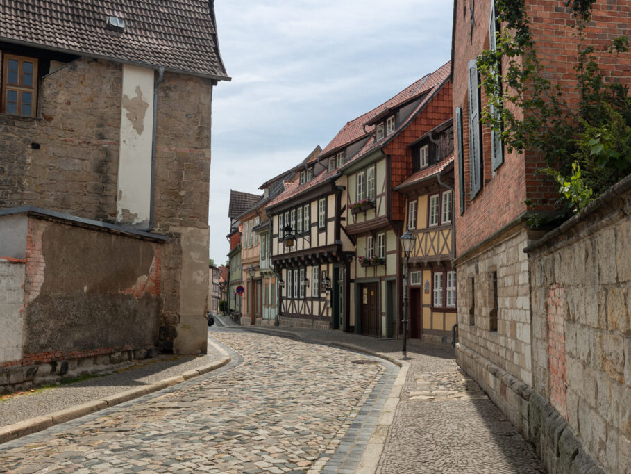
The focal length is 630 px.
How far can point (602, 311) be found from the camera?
12.7 feet

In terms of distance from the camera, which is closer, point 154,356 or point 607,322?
point 607,322

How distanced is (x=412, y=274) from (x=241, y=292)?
2047cm

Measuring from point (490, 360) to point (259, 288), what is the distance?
3337 centimetres

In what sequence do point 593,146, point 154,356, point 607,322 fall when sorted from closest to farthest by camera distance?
point 607,322 → point 593,146 → point 154,356

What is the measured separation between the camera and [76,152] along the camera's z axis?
15.0 meters

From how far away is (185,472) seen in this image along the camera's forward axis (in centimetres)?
534

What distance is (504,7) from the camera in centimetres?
720

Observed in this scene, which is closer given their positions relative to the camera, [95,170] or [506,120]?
[506,120]

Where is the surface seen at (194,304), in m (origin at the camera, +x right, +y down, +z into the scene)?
(-2.92, 1.61, 15.26)

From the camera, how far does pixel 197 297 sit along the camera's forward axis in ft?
50.2

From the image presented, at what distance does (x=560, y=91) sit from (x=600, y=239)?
12.6ft

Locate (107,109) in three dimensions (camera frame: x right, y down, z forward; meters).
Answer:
(-4.98, -3.05, 15.26)

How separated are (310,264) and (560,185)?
2528cm

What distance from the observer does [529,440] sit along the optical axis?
251 inches

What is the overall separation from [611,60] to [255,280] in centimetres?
3658

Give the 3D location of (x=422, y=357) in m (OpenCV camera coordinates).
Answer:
(2.65, 2.99, 15.63)

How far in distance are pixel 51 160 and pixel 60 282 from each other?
522 cm

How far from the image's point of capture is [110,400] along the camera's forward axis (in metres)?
8.79

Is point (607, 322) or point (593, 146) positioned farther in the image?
point (593, 146)

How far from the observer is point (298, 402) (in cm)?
915

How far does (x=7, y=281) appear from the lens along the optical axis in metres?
9.13

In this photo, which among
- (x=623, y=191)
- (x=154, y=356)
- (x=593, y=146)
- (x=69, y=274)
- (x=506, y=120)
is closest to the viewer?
(x=623, y=191)
